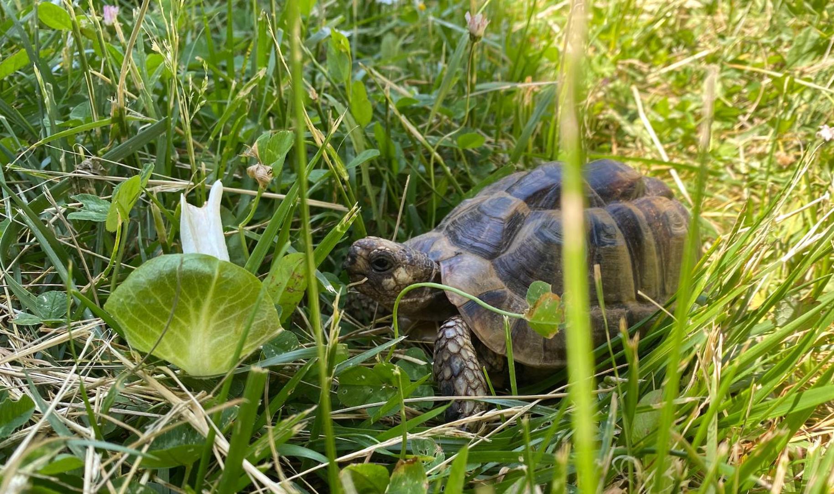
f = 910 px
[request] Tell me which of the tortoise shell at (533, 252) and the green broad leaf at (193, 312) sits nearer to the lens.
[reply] the green broad leaf
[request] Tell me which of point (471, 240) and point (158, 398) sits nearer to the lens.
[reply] point (158, 398)
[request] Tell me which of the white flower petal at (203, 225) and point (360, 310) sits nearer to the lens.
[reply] the white flower petal at (203, 225)
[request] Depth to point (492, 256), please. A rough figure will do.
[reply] 49 cm
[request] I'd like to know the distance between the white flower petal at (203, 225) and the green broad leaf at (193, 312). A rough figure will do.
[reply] 5 cm
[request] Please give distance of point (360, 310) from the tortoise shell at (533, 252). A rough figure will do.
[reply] 11 cm
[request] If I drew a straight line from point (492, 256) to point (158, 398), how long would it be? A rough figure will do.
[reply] 19 cm
